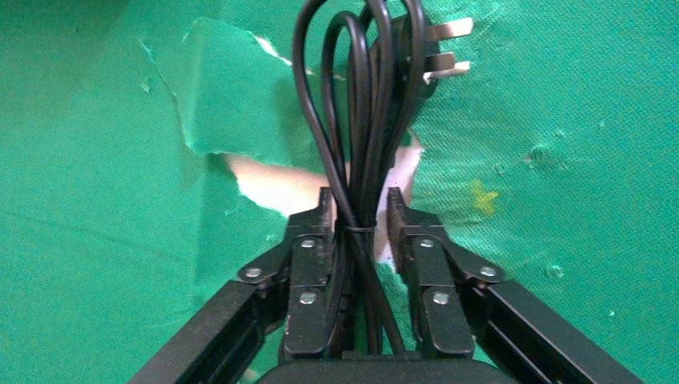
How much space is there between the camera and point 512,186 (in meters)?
0.178

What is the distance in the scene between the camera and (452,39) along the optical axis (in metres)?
0.178

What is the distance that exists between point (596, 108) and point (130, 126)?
269mm

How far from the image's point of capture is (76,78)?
234mm

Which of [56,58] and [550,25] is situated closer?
[550,25]

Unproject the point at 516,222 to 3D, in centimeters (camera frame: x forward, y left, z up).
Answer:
(17.9, -9.1, -1.4)

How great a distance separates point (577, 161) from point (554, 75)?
4.4 centimetres

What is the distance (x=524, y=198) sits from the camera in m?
0.177

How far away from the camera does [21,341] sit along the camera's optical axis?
0.265 m

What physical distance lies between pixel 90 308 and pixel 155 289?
60mm

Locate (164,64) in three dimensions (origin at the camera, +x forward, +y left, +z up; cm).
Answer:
(21.7, 11.0, 8.3)

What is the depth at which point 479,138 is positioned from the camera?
0.593 feet

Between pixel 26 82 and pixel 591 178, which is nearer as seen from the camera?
pixel 591 178

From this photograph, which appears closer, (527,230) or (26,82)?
(527,230)

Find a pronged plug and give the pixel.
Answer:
[435,53]

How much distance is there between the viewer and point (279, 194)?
0.684 feet

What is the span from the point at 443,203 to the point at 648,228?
3.78 inches

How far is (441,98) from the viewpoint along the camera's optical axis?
0.182 meters
